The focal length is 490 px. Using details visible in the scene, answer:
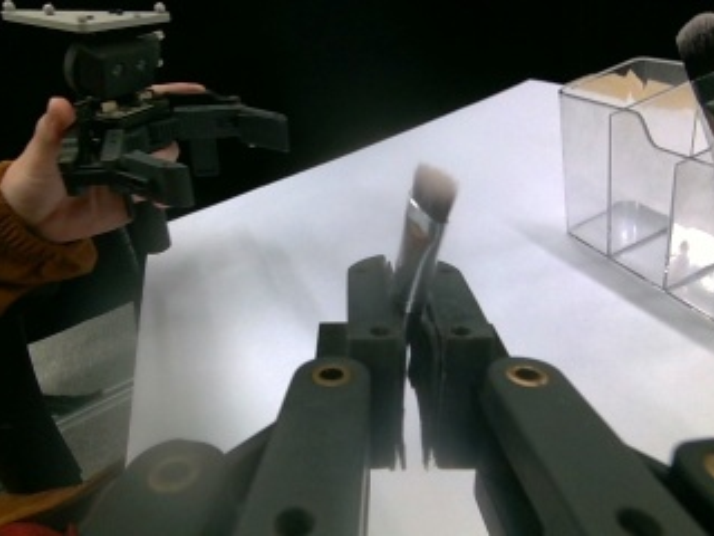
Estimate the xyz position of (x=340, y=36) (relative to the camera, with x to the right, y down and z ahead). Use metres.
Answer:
(-0.030, -0.412, 0.860)

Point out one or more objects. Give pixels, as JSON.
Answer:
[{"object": "blurred bristles", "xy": [431, 190]}]

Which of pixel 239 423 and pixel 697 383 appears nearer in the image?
pixel 697 383

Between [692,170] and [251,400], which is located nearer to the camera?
[692,170]

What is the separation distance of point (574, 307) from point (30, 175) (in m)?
0.348

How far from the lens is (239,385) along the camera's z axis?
0.305 metres

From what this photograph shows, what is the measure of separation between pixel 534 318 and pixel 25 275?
0.358m

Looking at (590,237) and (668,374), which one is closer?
(668,374)

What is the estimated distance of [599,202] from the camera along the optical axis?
0.288 metres

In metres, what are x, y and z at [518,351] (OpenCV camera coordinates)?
(0.089, 0.046, 0.266)

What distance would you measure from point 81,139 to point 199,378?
163mm

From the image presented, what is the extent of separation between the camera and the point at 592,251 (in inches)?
12.41

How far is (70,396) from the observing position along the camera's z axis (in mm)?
1330

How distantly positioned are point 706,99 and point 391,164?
322 millimetres

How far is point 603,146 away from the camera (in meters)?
0.264

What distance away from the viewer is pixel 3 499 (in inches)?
15.34

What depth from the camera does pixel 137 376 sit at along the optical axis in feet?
1.119

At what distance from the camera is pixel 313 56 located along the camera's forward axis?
0.859 meters
